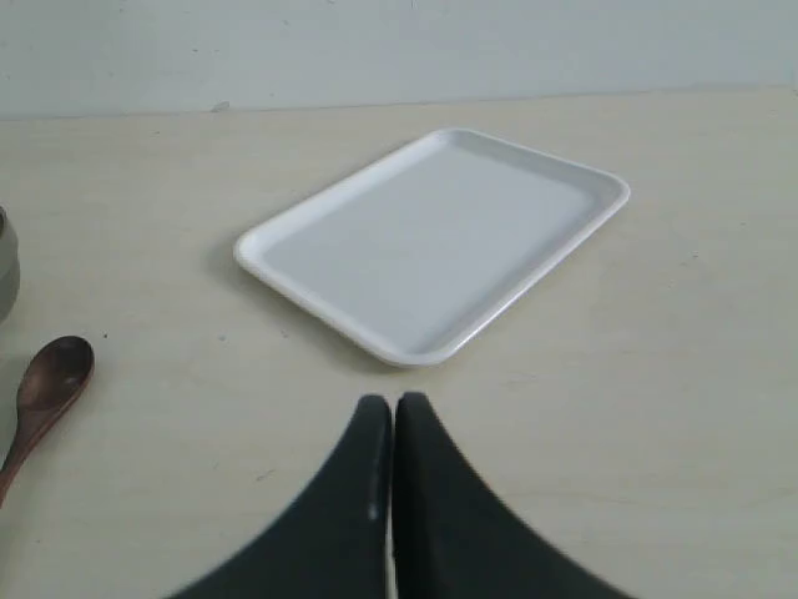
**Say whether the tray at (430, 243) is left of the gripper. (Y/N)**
N.

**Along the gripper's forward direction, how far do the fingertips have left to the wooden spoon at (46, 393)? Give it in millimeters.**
Approximately 195 millimeters.

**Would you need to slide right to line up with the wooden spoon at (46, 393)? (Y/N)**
N.

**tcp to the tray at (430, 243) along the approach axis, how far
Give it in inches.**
13 inches or so.

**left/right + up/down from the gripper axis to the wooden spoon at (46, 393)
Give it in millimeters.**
Shift 188 millimeters left and 108 millimeters down.

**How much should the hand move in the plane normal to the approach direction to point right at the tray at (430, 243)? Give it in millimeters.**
Shift 29 millimeters right and 63 millimeters down.

